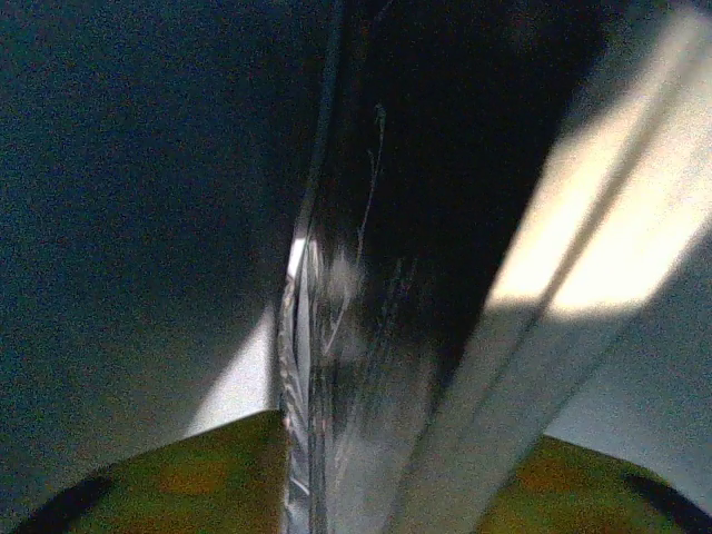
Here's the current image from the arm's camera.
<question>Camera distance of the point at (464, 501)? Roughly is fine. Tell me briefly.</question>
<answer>The point at (464, 501) has a depth from the camera of 7 cm.</answer>
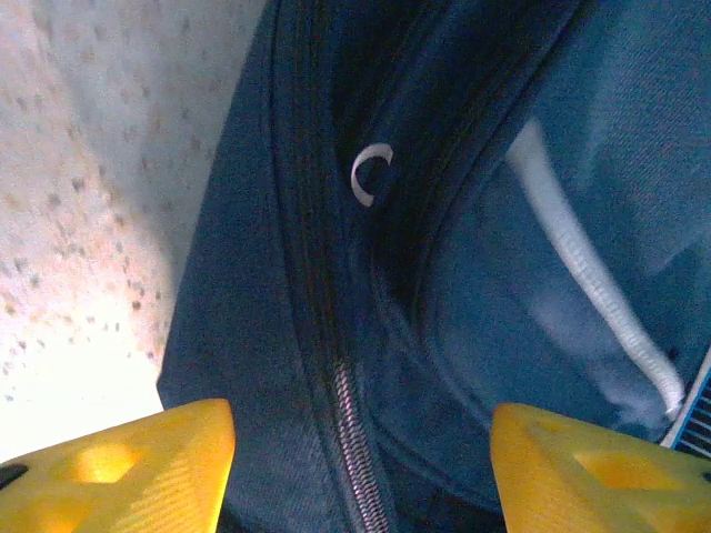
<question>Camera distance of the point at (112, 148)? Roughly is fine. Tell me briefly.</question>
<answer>The point at (112, 148) has a depth from the camera of 12 cm.</answer>
